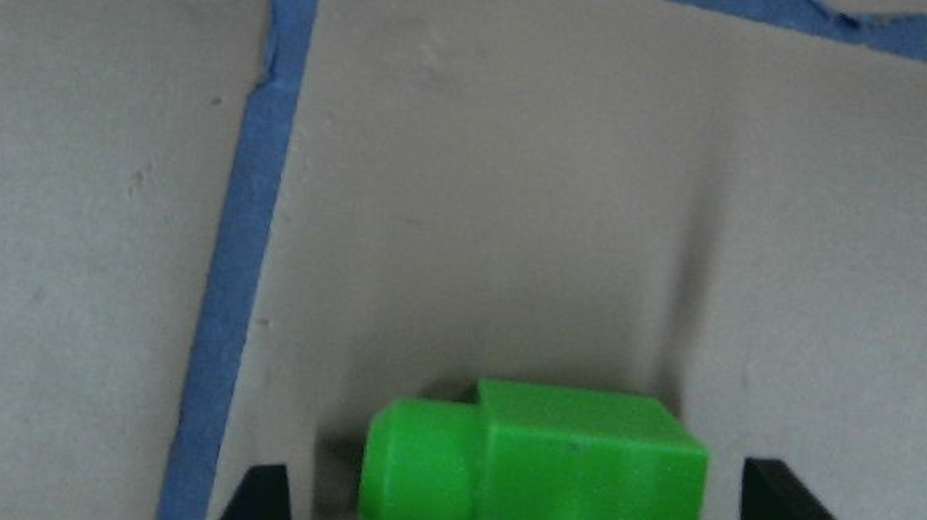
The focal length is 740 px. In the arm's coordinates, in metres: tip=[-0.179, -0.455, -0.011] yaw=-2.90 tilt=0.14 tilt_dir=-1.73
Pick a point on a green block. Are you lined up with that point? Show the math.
Green block: at (536, 490)
Where the gripper would land: (510, 479)
Offset right in the picture ≈ -0.001 m
Offset up in the picture ≈ 0.010 m
Picture right, in the arm's axes = (cos(yaw), sin(yaw)) = (cos(-2.90), sin(-2.90)) = (-0.971, -0.239)
Picture up, in the arm's axes = (-sin(yaw), cos(yaw)) = (0.239, -0.971)
Move = offset right × picture right + offset up × picture up = -0.001 × (-0.971, -0.239) + 0.010 × (0.239, -0.971) = (0.003, -0.009) m
Goal = tip + move = (-0.179, -0.455) + (0.003, -0.009) = (-0.176, -0.464) m
Length of the move = √(0.003² + (-0.009)²) = 0.009 m
Lined up (within 0.02 m)? 0.009 < 0.02, so yes
